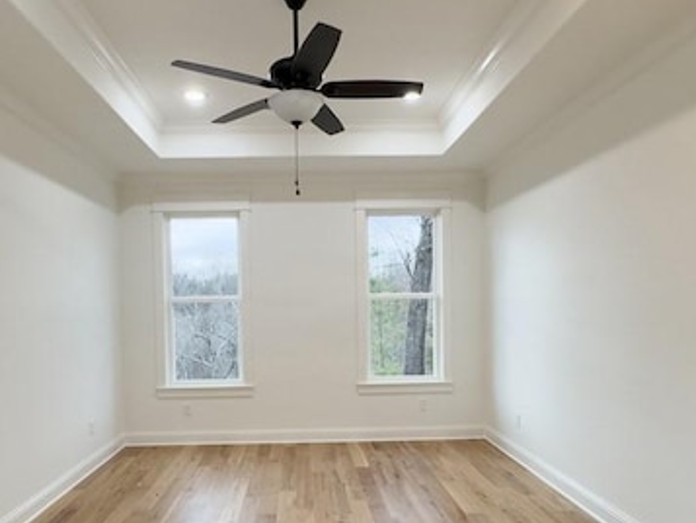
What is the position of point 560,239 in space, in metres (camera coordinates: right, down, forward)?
(1.47, -0.12, 3.67)

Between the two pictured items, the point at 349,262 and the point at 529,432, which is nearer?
the point at 529,432

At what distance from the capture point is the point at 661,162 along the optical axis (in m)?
2.69

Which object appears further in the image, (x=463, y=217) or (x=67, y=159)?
(x=463, y=217)

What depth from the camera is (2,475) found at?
2.61 metres

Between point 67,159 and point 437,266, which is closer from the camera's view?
point 67,159

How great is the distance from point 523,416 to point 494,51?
2.76 m

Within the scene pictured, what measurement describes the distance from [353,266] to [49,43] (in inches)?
124

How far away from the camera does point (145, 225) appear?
4.84m

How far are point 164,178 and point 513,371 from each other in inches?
146

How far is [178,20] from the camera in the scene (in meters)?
2.89

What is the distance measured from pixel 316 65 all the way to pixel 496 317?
3.12m

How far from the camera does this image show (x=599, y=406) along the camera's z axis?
10.1 ft

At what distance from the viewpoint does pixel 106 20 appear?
2856 millimetres

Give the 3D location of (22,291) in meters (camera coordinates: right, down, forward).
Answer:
(-2.04, 0.20, 2.97)

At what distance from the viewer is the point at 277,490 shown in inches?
134

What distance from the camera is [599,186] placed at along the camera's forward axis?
3226 mm

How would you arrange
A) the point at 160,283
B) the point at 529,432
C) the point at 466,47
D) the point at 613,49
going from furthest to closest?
1. the point at 160,283
2. the point at 529,432
3. the point at 466,47
4. the point at 613,49

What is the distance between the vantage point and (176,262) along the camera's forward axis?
498 cm

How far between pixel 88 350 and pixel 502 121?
3.66 meters

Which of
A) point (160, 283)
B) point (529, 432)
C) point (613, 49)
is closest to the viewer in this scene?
point (613, 49)

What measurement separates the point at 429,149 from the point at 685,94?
2.22 m

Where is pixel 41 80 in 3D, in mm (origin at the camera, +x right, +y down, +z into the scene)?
(-1746, -1002, 2854)
